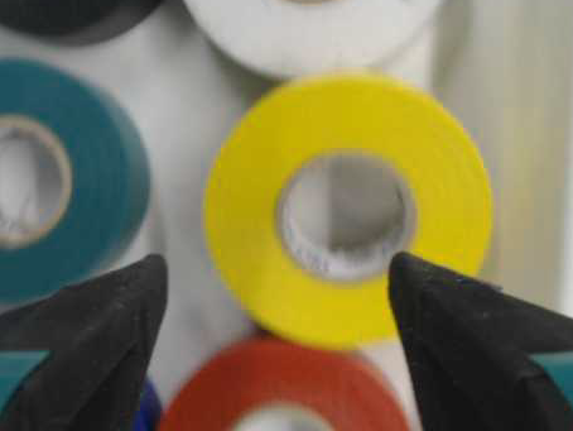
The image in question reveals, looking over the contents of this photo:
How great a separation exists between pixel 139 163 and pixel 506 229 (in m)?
0.104

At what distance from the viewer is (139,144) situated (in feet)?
0.770

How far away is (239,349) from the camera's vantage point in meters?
0.221

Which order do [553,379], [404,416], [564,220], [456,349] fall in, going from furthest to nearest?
1. [404,416]
2. [564,220]
3. [456,349]
4. [553,379]

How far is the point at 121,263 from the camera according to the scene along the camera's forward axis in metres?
0.243

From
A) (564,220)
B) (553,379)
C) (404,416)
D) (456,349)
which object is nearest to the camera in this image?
(553,379)

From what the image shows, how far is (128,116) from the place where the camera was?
0.235 m

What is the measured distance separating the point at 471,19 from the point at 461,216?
62mm

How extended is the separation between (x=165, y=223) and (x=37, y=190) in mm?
40

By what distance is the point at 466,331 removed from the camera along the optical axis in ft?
0.347

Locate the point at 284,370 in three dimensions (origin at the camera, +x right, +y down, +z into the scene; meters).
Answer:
(0.000, 0.043, 0.219)

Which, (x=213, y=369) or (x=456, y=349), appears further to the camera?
(x=213, y=369)

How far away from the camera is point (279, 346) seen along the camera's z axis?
8.64 inches

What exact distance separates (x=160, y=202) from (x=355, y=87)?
7.5cm

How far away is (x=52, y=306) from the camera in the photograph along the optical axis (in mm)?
112

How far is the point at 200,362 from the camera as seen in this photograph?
24.1 centimetres

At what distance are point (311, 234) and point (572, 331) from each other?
0.462 ft

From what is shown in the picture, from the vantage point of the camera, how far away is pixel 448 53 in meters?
0.233

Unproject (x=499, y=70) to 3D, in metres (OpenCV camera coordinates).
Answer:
(0.058, -0.040, 0.226)

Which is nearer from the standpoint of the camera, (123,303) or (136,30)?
(123,303)

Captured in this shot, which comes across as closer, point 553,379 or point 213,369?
point 553,379

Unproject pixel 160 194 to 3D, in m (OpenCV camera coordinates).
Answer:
(-0.038, -0.007, 0.242)

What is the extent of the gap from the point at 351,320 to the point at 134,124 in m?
0.086
